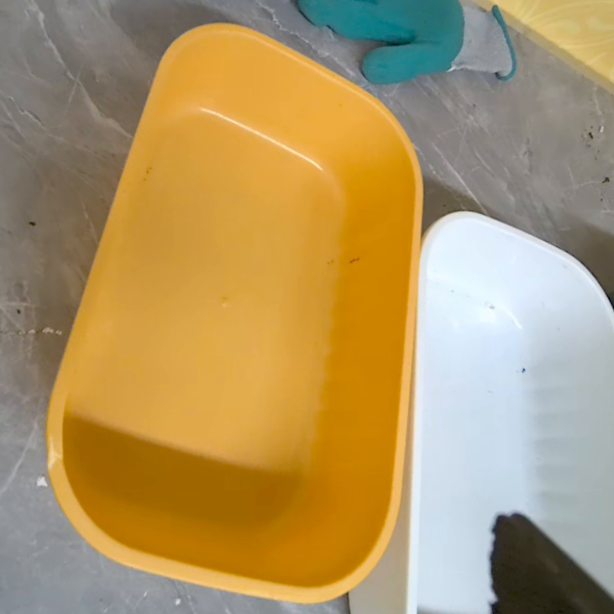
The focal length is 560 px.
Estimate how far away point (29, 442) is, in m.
0.26
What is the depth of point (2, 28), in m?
0.32
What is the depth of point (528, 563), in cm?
8.1
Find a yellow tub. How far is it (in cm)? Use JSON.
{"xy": [228, 418], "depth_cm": 30.0}
